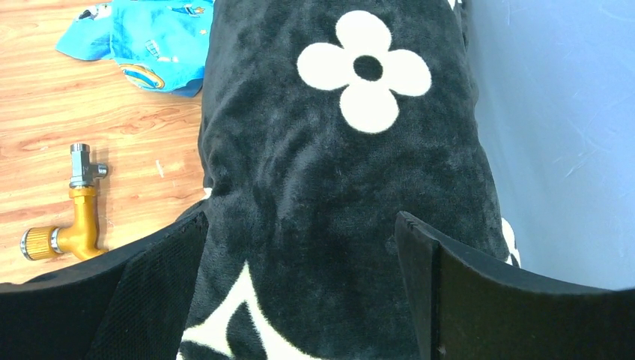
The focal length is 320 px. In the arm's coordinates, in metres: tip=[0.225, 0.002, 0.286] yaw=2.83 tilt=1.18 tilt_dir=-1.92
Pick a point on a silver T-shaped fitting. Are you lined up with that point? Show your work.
Silver T-shaped fitting: pixel (89, 172)
Spot straight below the gripper: (296, 242)
Error right in the picture ~ -0.257 m
Error up in the picture ~ 0.102 m
Picture right, in the arm's axes = (cos(yaw), sin(yaw)) = (cos(2.83), sin(2.83)) = (-0.952, 0.307)
Picture up, in the arm's axes = (-sin(yaw), cos(yaw)) = (-0.307, -0.952)
Move = error right * picture right + error up * picture up = -0.257 * (-0.952, 0.307) + 0.102 * (-0.307, -0.952) = (0.213, -0.176) m
Goal = tip + move = (0.225, 0.002) + (0.213, -0.176) = (0.438, -0.174) m
Distance to move = sqrt(0.213**2 + (-0.176)**2) = 0.276 m
Lined up (within 0.02 m)? 0.276 >= 0.02, so no
